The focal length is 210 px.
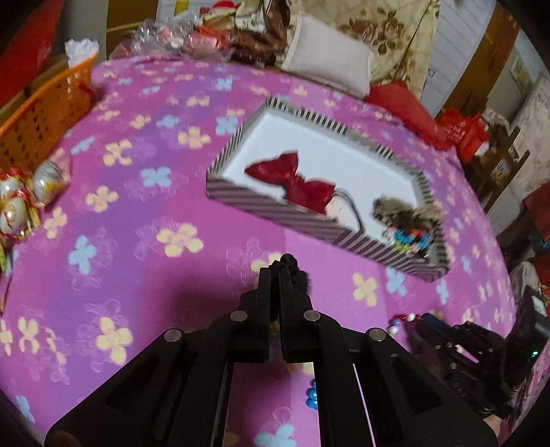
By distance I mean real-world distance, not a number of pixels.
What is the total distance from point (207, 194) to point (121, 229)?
10.1cm

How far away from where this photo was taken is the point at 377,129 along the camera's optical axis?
481 mm

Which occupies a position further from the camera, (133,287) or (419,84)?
(419,84)

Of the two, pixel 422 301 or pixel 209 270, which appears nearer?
pixel 209 270

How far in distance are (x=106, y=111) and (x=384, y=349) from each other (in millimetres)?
487

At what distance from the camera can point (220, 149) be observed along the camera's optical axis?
271mm

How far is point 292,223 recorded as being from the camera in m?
0.22

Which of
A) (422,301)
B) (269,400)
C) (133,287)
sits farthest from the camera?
(422,301)

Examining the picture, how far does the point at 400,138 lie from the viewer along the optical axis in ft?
1.68

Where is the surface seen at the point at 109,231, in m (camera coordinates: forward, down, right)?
(0.169, 0.007, -0.165)

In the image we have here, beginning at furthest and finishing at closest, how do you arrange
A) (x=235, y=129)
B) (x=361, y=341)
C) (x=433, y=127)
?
(x=433, y=127)
(x=235, y=129)
(x=361, y=341)

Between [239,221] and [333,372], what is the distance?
0.18 metres

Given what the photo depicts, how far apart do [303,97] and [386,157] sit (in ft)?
0.84

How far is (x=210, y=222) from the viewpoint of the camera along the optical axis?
0.21m

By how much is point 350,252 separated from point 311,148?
18.2 centimetres

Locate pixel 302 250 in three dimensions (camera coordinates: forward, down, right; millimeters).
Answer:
(217, 26, 32)

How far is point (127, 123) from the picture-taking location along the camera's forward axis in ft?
0.85

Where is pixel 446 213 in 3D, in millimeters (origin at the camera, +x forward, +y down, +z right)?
(364, -28, 398)

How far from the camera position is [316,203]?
0.22 meters

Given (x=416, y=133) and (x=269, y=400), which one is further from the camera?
(x=416, y=133)

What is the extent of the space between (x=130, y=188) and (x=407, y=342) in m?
0.37

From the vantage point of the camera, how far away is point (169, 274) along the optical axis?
169mm

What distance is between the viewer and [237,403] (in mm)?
123
